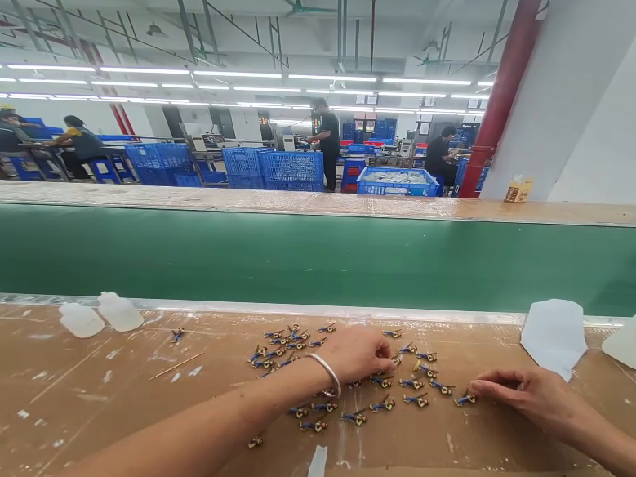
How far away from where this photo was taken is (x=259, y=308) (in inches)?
19.05

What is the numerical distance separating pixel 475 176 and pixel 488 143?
32.1 cm

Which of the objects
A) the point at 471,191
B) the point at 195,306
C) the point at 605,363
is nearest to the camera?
the point at 605,363

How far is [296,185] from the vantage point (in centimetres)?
347.3

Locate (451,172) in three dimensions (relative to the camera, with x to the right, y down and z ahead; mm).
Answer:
(2147, -1424, 3860)

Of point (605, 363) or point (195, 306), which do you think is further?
point (195, 306)

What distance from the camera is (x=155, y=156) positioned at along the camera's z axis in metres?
4.349

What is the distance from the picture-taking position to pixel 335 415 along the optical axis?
0.288 meters

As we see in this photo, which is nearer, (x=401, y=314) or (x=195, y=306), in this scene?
(x=401, y=314)

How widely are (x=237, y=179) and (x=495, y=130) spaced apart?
3.475 meters

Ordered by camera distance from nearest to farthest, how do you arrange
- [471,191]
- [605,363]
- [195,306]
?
[605,363] → [195,306] → [471,191]

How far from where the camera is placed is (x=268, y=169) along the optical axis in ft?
11.097

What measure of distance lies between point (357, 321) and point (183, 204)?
1.068 meters

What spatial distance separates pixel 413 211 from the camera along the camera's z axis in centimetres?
107.7

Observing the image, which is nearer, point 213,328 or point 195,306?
point 213,328

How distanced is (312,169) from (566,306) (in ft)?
10.598

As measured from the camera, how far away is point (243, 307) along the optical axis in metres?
0.493

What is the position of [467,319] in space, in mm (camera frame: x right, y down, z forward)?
(263, 190, 412)

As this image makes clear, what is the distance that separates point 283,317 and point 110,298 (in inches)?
10.09

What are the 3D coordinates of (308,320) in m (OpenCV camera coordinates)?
(-0.014, 0.185, 0.438)

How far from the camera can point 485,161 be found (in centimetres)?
183.5

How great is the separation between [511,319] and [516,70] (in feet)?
6.827

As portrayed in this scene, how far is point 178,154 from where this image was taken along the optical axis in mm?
4396
